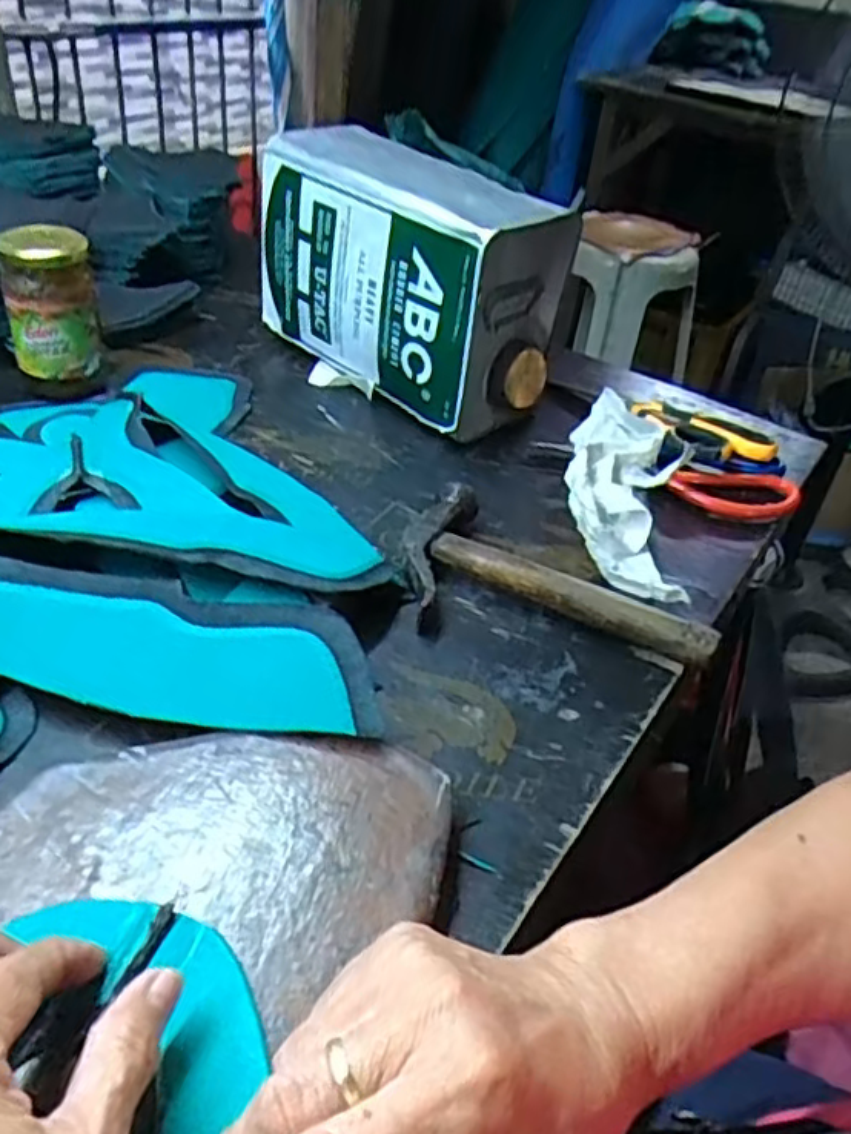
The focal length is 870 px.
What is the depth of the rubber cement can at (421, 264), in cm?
66.3
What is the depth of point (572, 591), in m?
0.48
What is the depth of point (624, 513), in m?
0.55
